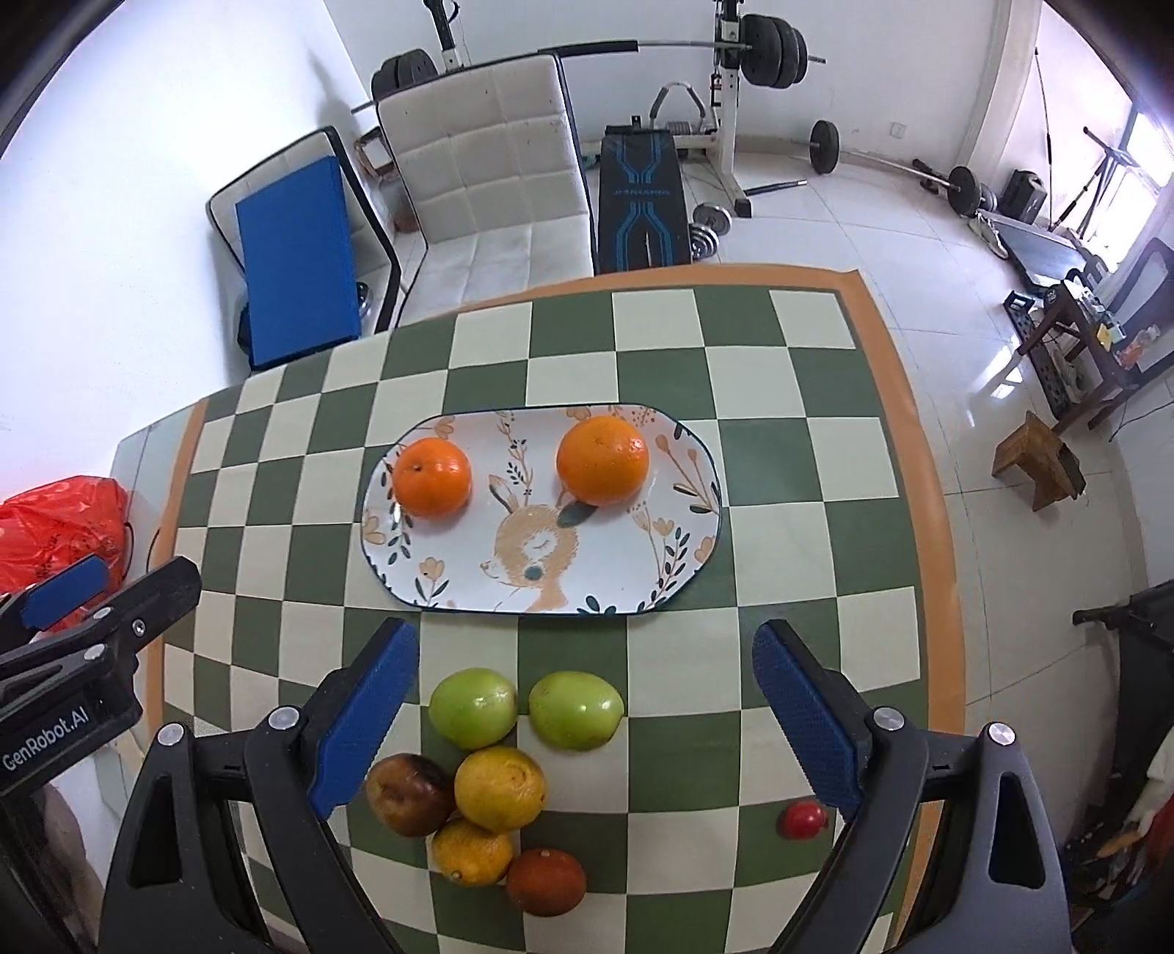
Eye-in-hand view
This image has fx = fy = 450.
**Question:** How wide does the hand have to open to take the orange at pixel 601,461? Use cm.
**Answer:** about 6.1 cm

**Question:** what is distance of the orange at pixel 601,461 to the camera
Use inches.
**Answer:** about 11.7 in

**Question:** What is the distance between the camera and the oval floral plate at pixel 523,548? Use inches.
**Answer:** about 13.2 in

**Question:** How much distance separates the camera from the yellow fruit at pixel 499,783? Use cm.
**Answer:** about 23.9 cm

